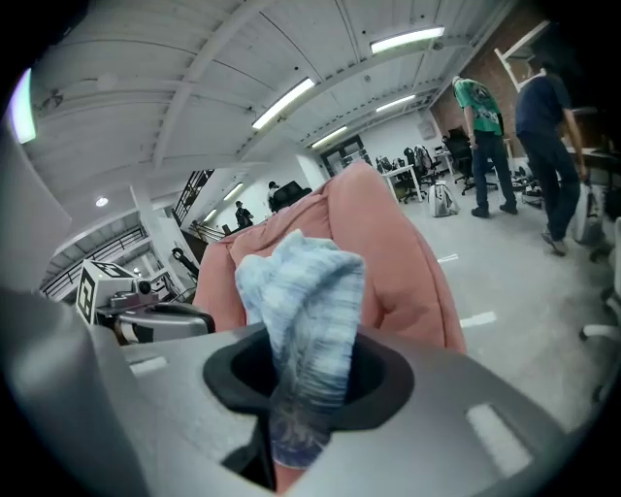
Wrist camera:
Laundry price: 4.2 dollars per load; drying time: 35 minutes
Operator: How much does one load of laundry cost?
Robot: One load of laundry costs 4.2 dollars.
Operator: How far from point (322, 218) is the seat seen at (412, 261)?
Robot: 23.9 centimeters
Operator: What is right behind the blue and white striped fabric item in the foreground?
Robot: A puffy pink cushioned object is right behind it.
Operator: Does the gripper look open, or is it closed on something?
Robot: It looks closed on the blue and white fabric item.
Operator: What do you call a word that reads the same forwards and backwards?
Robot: A word that reads the same both ways is called a palindrome.
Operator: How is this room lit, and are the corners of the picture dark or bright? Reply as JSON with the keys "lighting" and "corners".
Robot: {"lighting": "long ceiling lights", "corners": "dark"}
